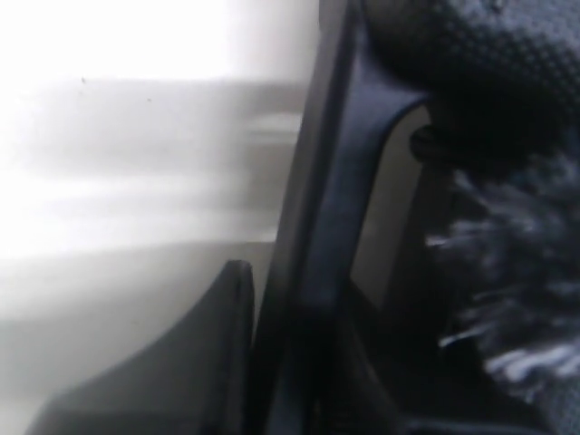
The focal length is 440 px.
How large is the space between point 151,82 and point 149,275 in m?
0.059

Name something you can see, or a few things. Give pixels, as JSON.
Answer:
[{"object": "frayed tuft", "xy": [516, 272]}]

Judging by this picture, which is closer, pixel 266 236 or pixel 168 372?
pixel 168 372

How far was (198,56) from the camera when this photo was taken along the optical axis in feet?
0.447

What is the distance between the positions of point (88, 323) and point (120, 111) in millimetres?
66

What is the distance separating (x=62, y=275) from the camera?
13.4 centimetres

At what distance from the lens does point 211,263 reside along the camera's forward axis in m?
0.147

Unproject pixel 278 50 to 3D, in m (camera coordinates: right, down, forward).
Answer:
(-0.003, -0.047, 0.143)

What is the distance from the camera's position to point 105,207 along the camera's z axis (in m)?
0.135

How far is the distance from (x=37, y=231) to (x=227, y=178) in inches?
2.24

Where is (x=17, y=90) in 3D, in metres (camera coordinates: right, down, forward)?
(-0.074, -0.029, 0.124)

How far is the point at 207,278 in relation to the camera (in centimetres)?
14.7

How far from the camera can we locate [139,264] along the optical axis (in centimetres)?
14.0

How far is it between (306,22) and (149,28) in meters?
0.049

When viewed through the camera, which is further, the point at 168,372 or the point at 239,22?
the point at 239,22

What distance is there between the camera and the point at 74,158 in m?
0.130

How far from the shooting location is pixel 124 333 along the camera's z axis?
0.464ft
